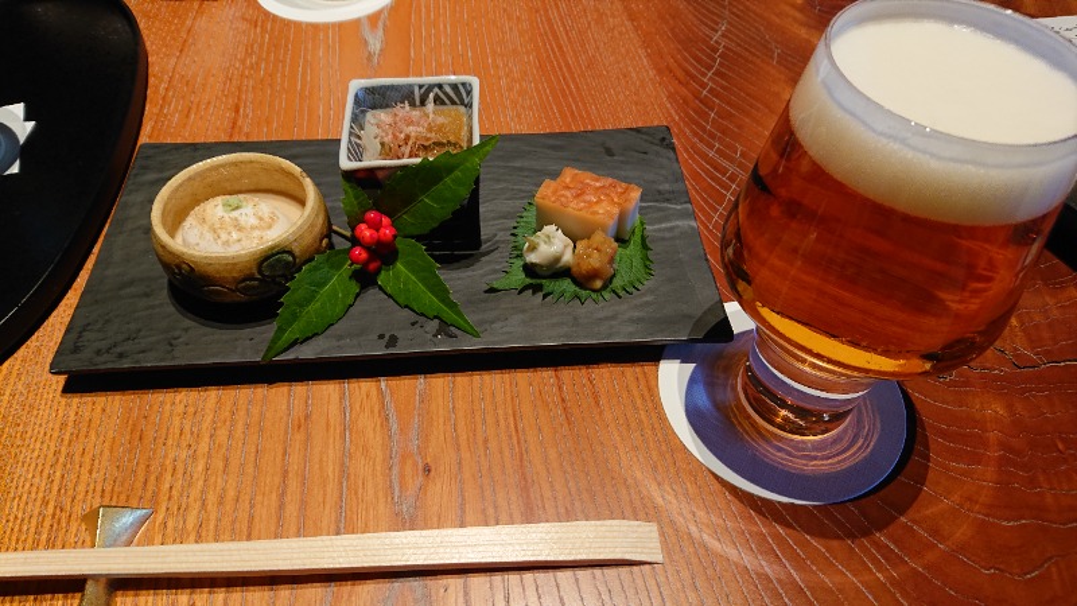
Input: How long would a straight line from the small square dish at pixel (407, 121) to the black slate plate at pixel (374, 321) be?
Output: It's about 0.094 m.
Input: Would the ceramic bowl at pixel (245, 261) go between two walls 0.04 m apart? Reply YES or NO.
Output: NO.
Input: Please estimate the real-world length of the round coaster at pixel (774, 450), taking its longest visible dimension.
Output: Approximately 0.089 m.
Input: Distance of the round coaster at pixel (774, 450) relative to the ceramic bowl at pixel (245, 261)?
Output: roughly 0.209 m
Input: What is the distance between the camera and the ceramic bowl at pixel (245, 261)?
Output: Roughly 0.307 m.
